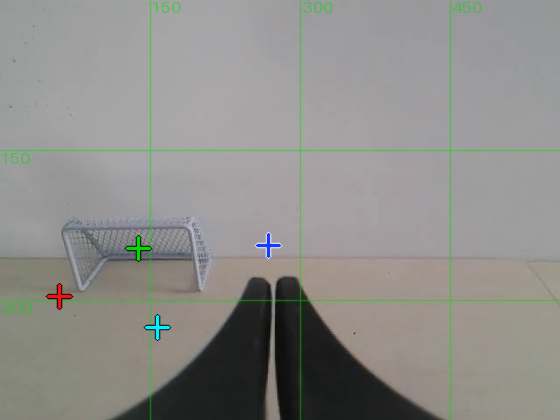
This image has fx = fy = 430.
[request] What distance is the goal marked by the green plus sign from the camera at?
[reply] 75 centimeters
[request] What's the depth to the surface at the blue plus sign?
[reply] 74 centimeters
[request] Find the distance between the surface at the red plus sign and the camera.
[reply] 69 centimeters
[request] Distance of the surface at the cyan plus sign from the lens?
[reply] 62 centimeters
